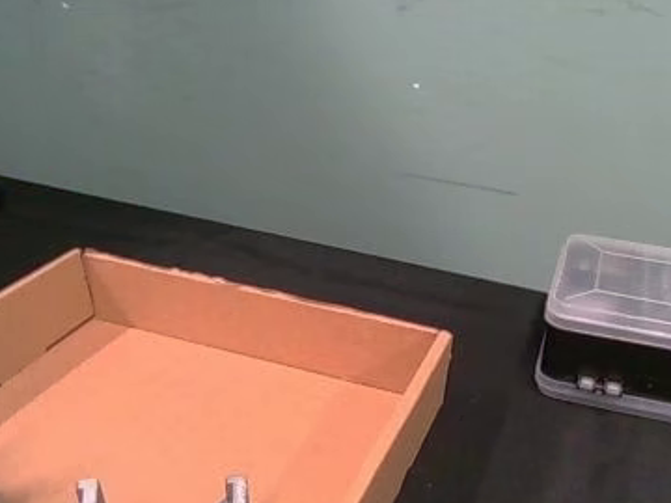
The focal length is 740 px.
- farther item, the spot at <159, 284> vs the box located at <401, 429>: spot at <159, 284>
